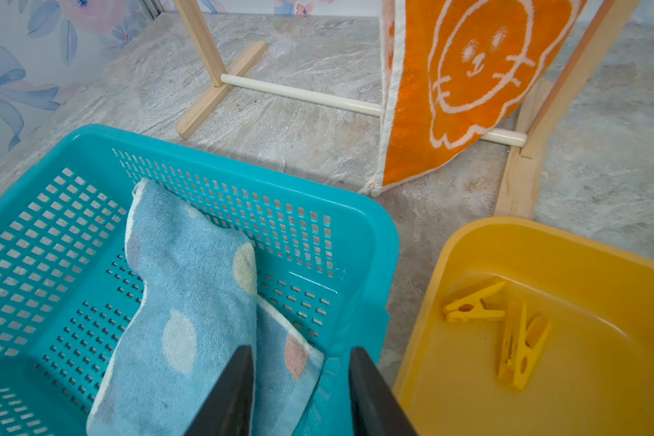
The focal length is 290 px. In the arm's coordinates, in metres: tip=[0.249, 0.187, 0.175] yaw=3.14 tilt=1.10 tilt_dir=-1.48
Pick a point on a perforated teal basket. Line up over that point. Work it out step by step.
Perforated teal basket: pixel (358, 216)
Spot straight below the gripper: (333, 382)
Gap right in the picture: about 0.022 m
Gap up in the picture: about 0.090 m
Picture right, in the arm's axes = (cos(yaw), sin(yaw)) = (cos(3.14), sin(3.14)) = (-1.000, 0.002)
Picture up, in the arm's axes = (-sin(yaw), cos(yaw)) = (-0.002, -1.000)
Move = gap right * picture right + gap up * picture up = 0.022 * (-1.000, 0.002) + 0.090 * (-0.002, -1.000) = (-0.022, -0.090) m
New position = tip + move = (0.249, 0.187) + (-0.022, -0.090) = (0.227, 0.097) m
Length of the move = sqrt((-0.022)^2 + (-0.090)^2) = 0.093 m
Lined up already (within 0.02 m)? 0.093 >= 0.02, so no
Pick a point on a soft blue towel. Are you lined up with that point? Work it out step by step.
Soft blue towel: pixel (182, 309)
Spot straight below the gripper: (333, 382)
Gap right in the picture: about -0.117 m
Gap up in the picture: about 0.049 m
Picture right, in the arm's axes = (cos(yaw), sin(yaw)) = (cos(3.14), sin(3.14)) = (-1.000, 0.002)
Picture up, in the arm's axes = (-sin(yaw), cos(yaw)) = (-0.002, -1.000)
Move = gap right * picture right + gap up * picture up = -0.117 * (-1.000, 0.002) + 0.049 * (-0.002, -1.000) = (0.117, -0.049) m
New position = tip + move = (0.249, 0.187) + (0.117, -0.049) = (0.366, 0.138) m
Length of the move = sqrt(0.117^2 + (-0.049)^2) = 0.127 m
Lined up (within 0.02 m)? 0.127 >= 0.02, so no
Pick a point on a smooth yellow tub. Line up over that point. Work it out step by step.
Smooth yellow tub: pixel (557, 233)
Spot straight below the gripper: (333, 382)
Gap right in the picture: about 0.158 m
Gap up in the picture: about 0.084 m
Picture right, in the arm's axes = (cos(yaw), sin(yaw)) = (cos(3.14), sin(3.14)) = (-1.000, 0.002)
Picture up, in the arm's axes = (-sin(yaw), cos(yaw)) = (-0.002, -1.000)
Move = gap right * picture right + gap up * picture up = 0.158 * (-1.000, 0.002) + 0.084 * (-0.002, -1.000) = (-0.158, -0.084) m
New position = tip + move = (0.249, 0.187) + (-0.158, -0.084) = (0.091, 0.103) m
Length of the move = sqrt((-0.158)^2 + (-0.084)^2) = 0.179 m
Lined up already (within 0.02 m)? 0.179 >= 0.02, so no
